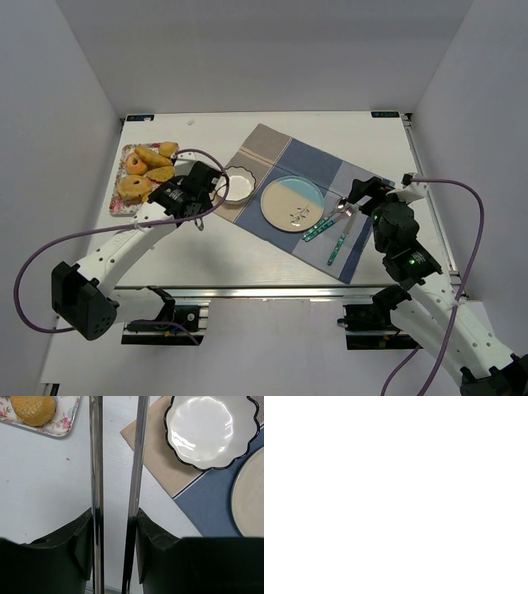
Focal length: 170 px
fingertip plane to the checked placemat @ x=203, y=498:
0.10 m
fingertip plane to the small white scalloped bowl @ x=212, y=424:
0.19 m
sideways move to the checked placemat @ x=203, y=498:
0.15 m to the right
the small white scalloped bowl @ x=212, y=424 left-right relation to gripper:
right
